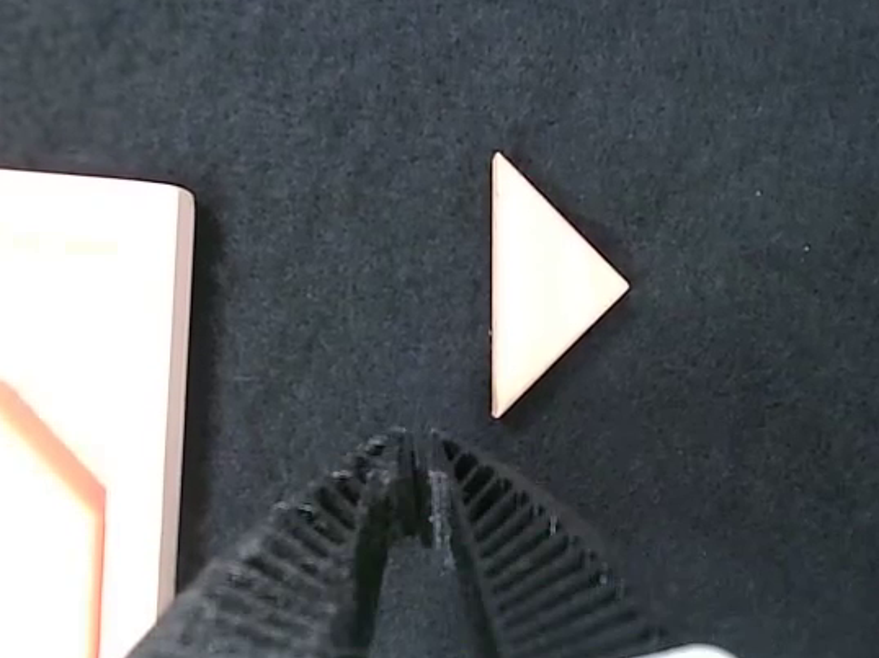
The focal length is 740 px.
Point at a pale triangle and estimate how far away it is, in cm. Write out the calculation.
Position in the image: (539, 284)
Edge pixels: (490, 284), (628, 284)
Apparent span = 628 − 490 = 138 px
Physical span ≈ 2.5 cm
Depth = focal length × physical span ÷ apparent span = 740 × 2.5 ÷ 138 = 13.4 cm
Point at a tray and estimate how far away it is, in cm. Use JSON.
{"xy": [108, 268], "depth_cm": 14.3}
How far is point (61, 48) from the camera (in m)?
0.14
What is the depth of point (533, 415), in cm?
14.6
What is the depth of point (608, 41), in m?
0.14
